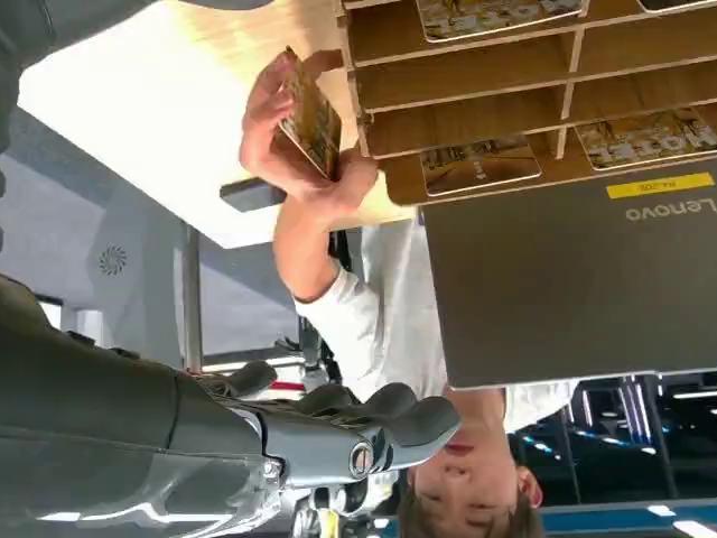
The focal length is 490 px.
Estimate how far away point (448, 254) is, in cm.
38.3
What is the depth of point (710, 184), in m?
0.364
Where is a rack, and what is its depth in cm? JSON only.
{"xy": [615, 62], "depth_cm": 21.6}
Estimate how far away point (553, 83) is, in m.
0.220
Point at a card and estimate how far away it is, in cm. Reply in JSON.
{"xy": [664, 135], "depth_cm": 23.9}
